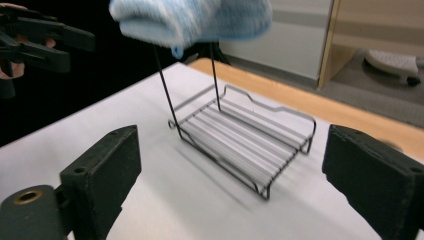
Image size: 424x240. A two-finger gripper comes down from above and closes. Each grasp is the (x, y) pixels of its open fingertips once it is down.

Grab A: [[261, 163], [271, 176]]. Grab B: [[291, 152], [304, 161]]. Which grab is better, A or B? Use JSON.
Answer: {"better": "B", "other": "misses"}

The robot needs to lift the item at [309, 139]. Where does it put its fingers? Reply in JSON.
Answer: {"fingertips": [[283, 159], [299, 168]]}

